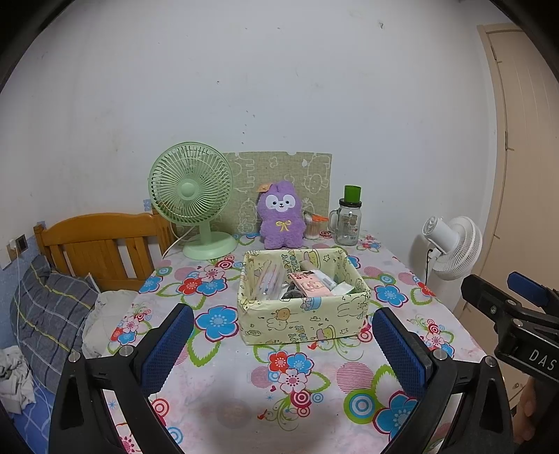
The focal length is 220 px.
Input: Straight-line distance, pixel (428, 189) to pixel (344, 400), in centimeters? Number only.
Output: 90.3
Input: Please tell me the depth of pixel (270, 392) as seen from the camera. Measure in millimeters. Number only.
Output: 244
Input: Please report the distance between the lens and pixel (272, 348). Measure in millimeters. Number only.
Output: 317
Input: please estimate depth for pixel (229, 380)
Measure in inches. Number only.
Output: 10.2
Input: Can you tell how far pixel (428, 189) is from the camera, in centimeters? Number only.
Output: 76.8
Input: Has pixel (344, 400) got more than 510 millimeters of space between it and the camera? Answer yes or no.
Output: No.
